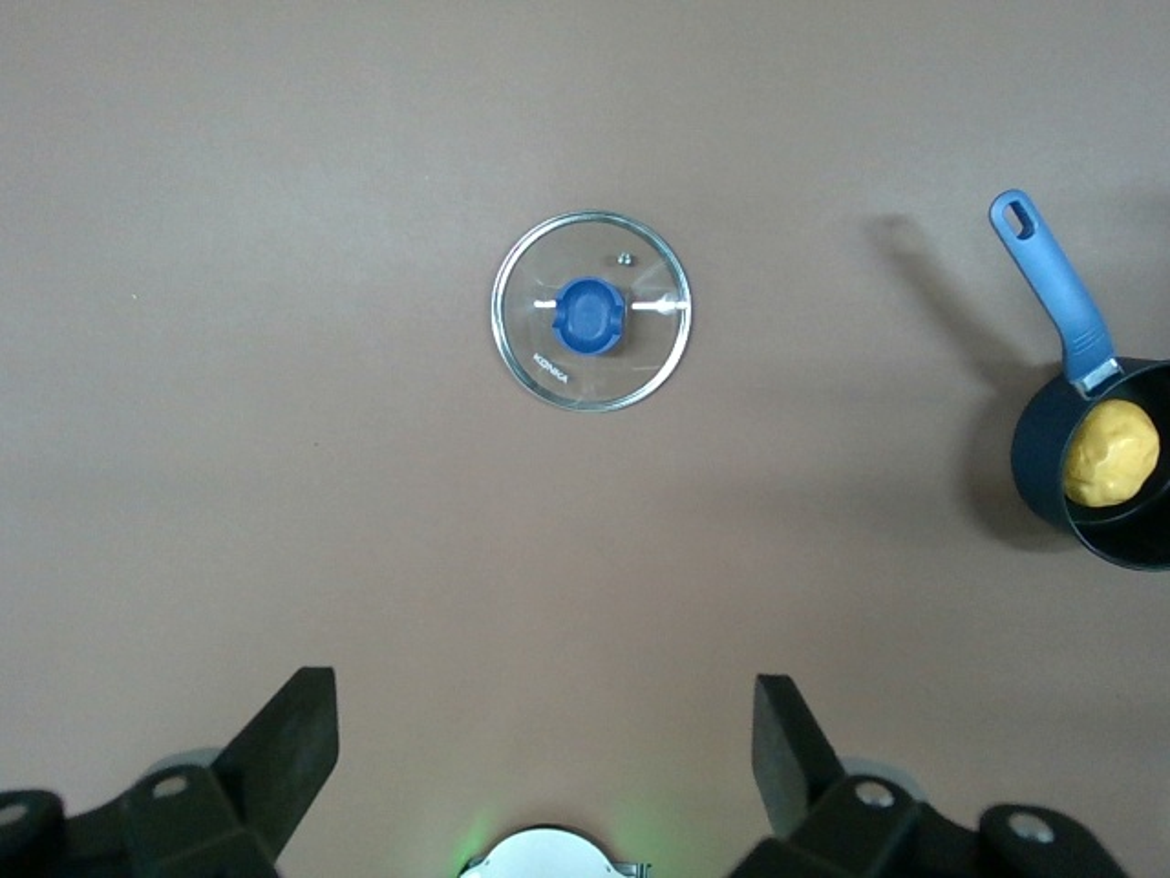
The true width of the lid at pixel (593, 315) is 17 cm.
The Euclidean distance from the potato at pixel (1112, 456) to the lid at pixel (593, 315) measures 43 cm.
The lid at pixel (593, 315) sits 56 cm from the camera.
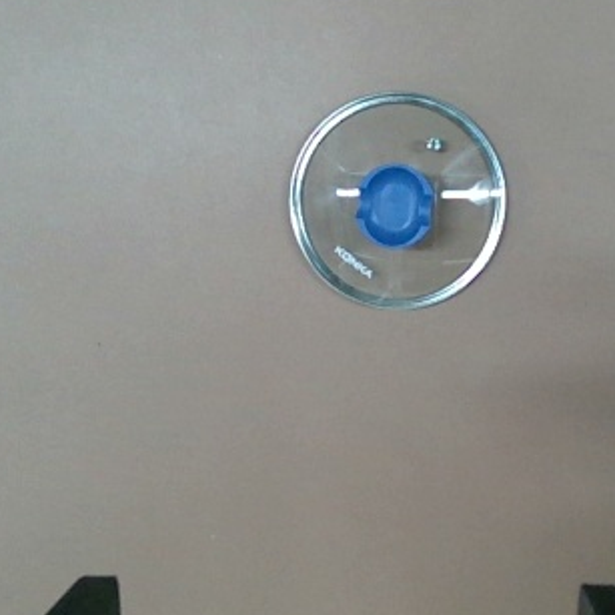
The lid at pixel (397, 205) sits 56 cm from the camera.
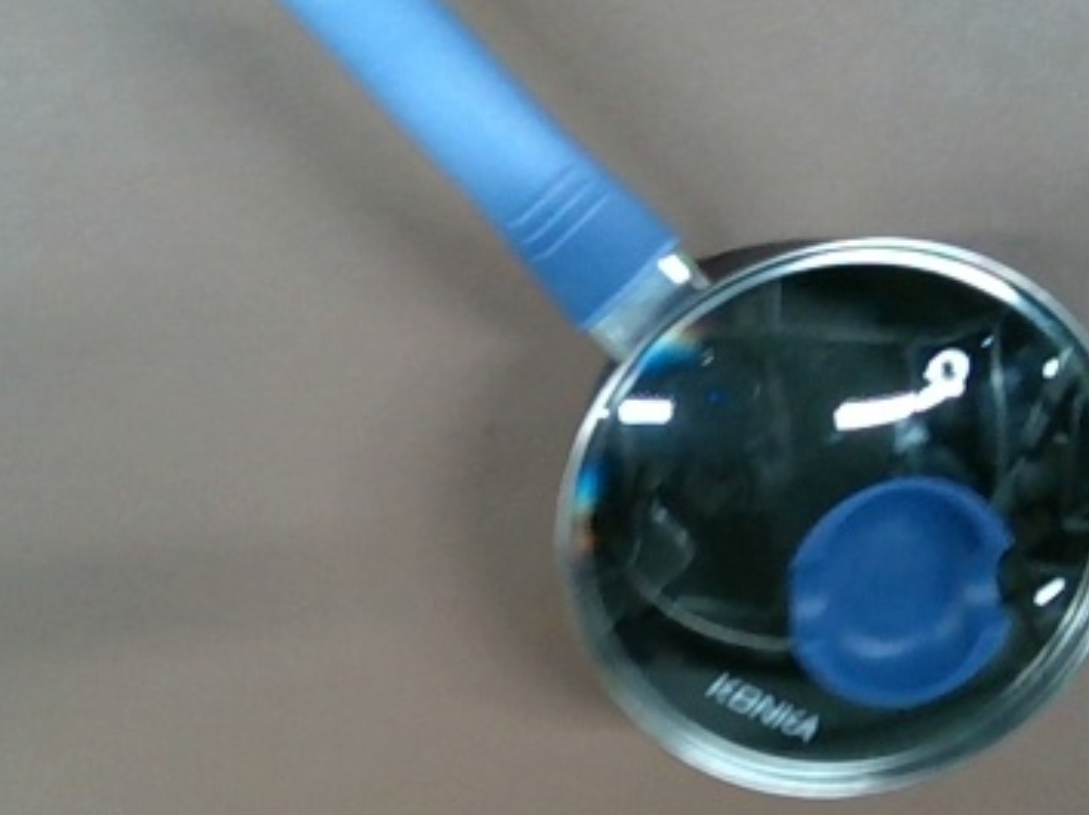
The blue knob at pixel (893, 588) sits 30 cm from the camera.
